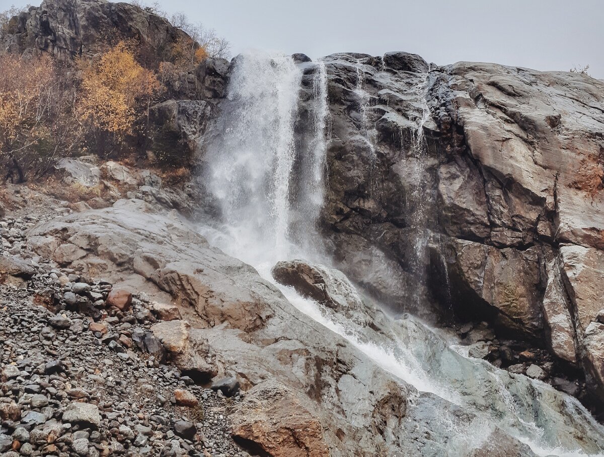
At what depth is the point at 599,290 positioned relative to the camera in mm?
14156

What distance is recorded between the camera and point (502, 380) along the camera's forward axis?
40.4 ft

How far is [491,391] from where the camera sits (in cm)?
1164

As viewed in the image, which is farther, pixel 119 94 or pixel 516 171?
pixel 119 94

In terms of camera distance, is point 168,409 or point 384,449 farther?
point 384,449

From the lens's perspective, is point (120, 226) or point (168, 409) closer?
point (168, 409)

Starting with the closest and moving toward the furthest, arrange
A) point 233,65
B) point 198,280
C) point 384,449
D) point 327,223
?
point 384,449 → point 198,280 → point 327,223 → point 233,65

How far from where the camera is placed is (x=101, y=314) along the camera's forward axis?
7281mm

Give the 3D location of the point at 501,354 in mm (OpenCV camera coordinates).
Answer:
(8257, 5227, 16375)

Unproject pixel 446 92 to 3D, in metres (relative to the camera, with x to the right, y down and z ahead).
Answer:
(7.57, -7.13, 20.77)

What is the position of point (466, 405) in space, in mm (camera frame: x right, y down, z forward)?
(4611, 4956, 11070)

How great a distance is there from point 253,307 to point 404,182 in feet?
39.4

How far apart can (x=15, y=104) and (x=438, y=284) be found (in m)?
19.5

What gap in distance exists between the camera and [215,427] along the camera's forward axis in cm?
603

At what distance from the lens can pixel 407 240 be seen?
19203 millimetres

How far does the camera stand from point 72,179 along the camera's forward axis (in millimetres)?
16078

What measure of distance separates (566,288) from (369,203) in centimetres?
901

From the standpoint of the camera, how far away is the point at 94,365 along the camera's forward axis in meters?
5.92

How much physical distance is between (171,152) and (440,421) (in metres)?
18.4

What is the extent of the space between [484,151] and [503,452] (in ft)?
42.6

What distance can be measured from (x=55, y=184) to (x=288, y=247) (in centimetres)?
1022

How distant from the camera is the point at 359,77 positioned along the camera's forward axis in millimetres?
23078

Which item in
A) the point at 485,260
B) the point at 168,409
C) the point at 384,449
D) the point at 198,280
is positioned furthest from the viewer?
the point at 485,260
